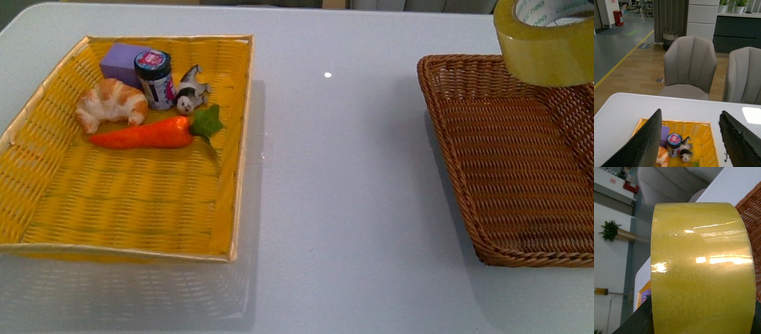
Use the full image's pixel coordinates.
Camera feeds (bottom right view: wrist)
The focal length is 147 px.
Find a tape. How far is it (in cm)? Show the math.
Location: (700, 265)
Endpoints: (650, 272), (754, 272)
Size in pixels = 754 - 650 = 104 px
Physical size ≈ 4.7 cm
Distance = focal length × physical size / size in pixels = 147 × 4.7 / 104 = 6.6 cm
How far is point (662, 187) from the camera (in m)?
1.15
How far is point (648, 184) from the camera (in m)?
1.13
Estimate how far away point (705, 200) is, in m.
0.53
